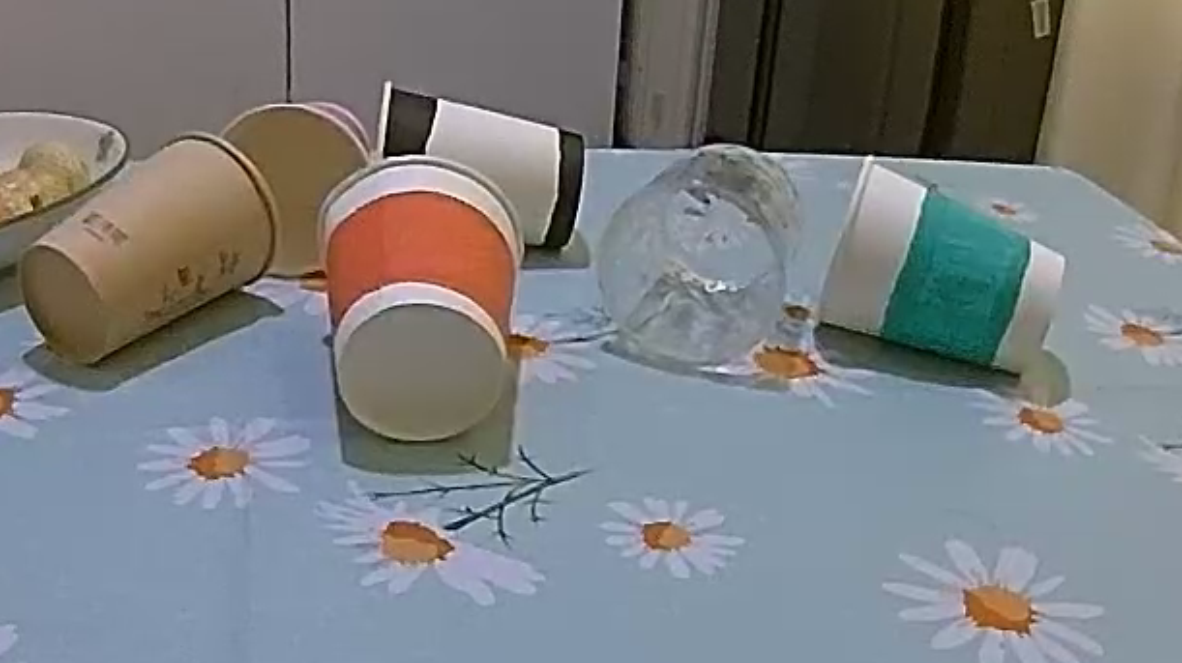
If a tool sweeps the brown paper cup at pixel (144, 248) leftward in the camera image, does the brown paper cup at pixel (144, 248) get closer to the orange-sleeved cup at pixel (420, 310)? no
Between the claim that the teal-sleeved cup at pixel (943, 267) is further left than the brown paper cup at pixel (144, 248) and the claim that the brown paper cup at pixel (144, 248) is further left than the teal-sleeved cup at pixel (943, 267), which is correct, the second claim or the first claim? the second claim
